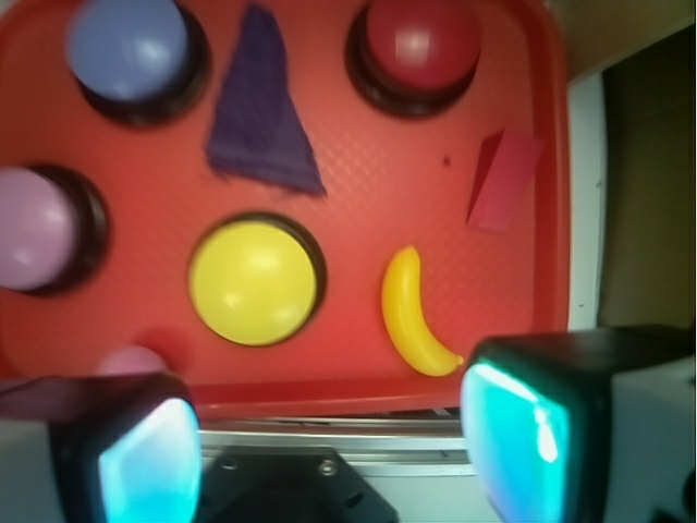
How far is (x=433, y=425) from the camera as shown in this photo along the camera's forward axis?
23.9 centimetres

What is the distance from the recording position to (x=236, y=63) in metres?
0.22

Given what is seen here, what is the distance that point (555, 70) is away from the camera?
22.3 cm

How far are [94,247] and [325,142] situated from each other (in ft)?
0.52

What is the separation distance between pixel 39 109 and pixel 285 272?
0.649 ft

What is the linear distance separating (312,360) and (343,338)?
0.083ft

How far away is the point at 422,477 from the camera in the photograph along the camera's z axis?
231 mm

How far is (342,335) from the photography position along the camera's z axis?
0.24 m

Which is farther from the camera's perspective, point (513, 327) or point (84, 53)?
point (513, 327)

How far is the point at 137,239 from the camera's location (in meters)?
0.23

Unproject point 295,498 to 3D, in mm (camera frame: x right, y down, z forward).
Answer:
(-21, 139, 209)

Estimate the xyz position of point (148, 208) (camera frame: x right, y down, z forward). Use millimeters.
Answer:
(-116, -37, 225)

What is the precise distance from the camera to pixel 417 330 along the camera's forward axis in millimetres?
222

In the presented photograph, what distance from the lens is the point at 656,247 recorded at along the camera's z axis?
0.21m

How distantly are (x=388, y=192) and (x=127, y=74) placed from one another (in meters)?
0.17

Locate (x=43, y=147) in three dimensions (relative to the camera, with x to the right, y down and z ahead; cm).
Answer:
(-18.8, -7.8, 21.8)

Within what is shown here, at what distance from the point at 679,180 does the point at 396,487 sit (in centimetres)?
26.0

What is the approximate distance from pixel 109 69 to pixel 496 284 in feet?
0.90

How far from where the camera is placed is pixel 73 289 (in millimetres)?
223
